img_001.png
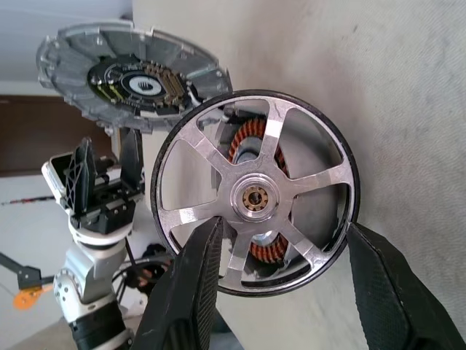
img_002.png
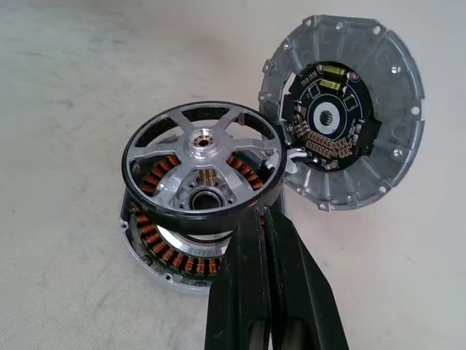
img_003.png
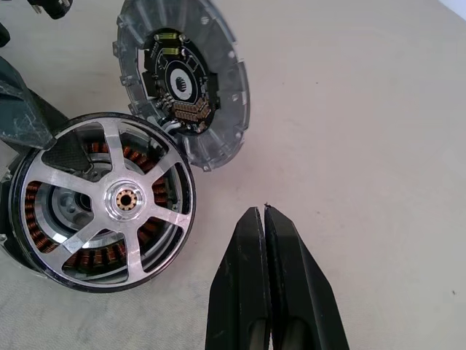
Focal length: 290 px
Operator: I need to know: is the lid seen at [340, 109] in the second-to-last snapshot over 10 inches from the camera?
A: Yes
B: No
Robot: B: No
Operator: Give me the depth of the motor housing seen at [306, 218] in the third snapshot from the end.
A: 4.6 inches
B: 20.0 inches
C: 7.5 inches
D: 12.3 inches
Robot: A: 4.6 inches
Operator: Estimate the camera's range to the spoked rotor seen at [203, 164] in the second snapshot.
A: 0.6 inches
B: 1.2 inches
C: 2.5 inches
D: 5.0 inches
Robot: D: 5.0 inches
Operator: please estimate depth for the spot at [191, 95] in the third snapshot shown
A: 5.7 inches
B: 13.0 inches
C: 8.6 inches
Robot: A: 5.7 inches
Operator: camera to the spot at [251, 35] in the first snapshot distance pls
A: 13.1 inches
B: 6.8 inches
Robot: B: 6.8 inches
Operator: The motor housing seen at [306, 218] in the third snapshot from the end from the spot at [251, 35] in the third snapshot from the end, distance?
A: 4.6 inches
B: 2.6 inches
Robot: A: 4.6 inches
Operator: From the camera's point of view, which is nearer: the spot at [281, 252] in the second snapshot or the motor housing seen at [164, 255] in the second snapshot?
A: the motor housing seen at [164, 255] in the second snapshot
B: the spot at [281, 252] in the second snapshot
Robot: B: the spot at [281, 252] in the second snapshot
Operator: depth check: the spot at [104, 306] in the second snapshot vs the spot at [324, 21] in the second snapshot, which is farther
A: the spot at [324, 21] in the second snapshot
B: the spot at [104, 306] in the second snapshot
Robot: B: the spot at [104, 306] in the second snapshot
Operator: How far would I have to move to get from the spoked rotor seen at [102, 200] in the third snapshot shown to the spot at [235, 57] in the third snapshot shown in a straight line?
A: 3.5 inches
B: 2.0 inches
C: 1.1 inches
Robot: A: 3.5 inches
